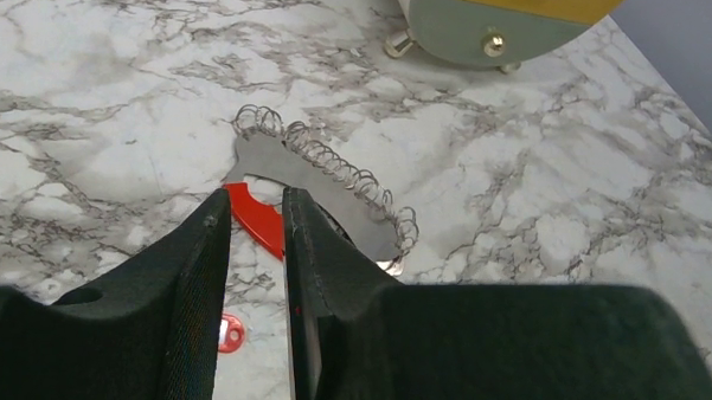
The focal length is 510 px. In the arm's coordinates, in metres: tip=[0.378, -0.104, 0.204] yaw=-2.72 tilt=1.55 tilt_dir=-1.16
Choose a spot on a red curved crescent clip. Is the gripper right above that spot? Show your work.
Red curved crescent clip: pixel (257, 217)
Spot straight below the gripper: (156, 366)
Error right in the image ≈ 0.056 m
Error up in the image ≈ 0.102 m
Image right, in the arm's axes = (cos(yaw), sin(yaw)) = (cos(-2.72), sin(-2.72)) = (-0.912, -0.409)
Image up, in the arm's axes = (-sin(yaw), cos(yaw)) = (0.409, -0.912)
Move = error right × image right + error up × image up = 0.056 × (-0.912, -0.409) + 0.102 × (0.409, -0.912) = (-0.009, -0.116) m
Target = tip + move = (0.378, -0.104) + (-0.009, -0.116) = (0.369, -0.220) m
Distance to move = √((-0.009)² + (-0.116)²) = 0.116 m
Lined up (within 0.02 m)? 0.116 ≥ 0.02, so no
